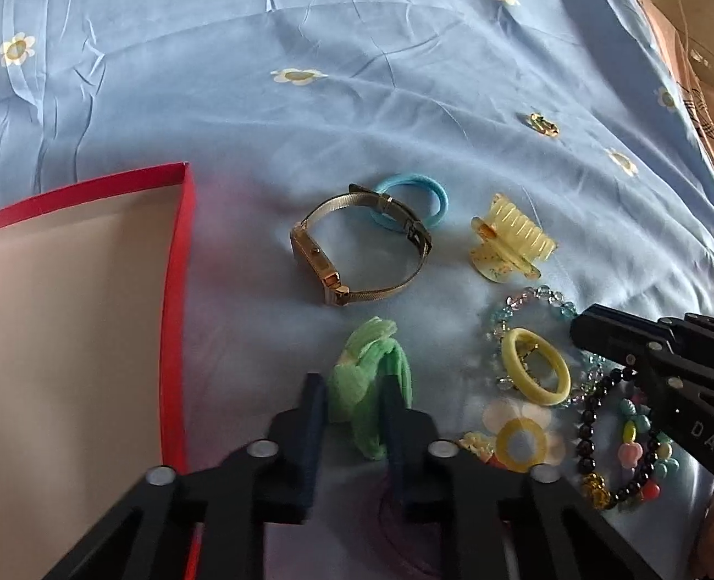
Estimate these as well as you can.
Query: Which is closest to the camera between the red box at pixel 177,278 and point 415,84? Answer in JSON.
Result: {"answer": "red box at pixel 177,278"}
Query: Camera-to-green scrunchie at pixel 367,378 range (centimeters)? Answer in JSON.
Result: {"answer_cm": 11.4}
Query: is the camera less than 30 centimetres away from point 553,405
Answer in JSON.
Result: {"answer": true}
